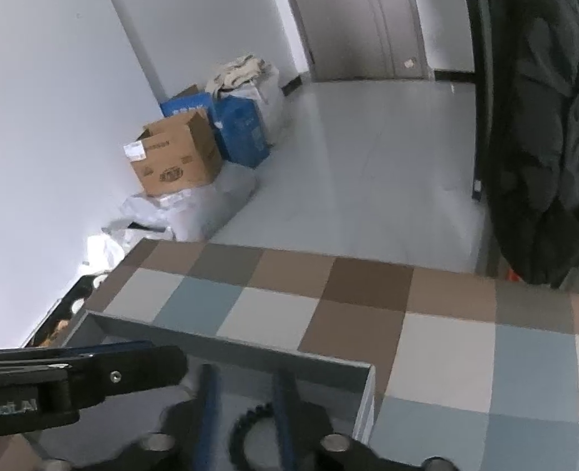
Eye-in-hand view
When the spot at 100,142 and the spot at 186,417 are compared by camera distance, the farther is the spot at 100,142.
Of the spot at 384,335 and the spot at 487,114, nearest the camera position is the spot at 384,335.
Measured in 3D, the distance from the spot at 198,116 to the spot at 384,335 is 104.4 cm.
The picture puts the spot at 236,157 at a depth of 128.2 cm.
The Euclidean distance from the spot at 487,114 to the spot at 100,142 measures 118.4 cm.
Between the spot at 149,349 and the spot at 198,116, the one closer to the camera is the spot at 149,349.
